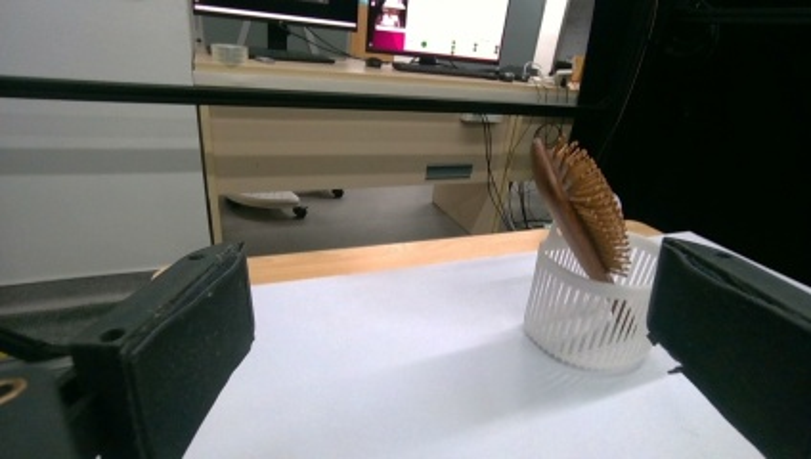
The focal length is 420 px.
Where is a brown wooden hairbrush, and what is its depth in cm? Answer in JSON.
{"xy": [576, 192], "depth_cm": 28.5}
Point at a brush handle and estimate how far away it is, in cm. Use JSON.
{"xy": [567, 220], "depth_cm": 28.5}
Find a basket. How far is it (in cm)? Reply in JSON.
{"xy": [586, 314], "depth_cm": 34.1}
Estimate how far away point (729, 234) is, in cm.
132.1
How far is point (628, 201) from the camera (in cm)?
161.5
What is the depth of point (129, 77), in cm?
113.8
